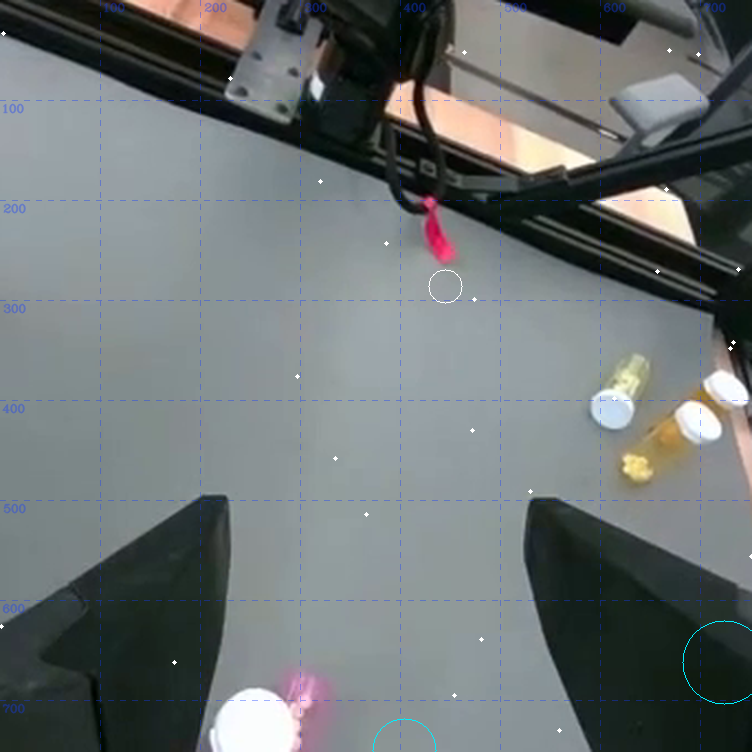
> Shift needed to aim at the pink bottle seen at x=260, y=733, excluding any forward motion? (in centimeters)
2.9 centimeters to the left and 12.5 centimeters down.
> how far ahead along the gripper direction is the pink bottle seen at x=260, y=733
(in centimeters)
~8.4 centimeters.
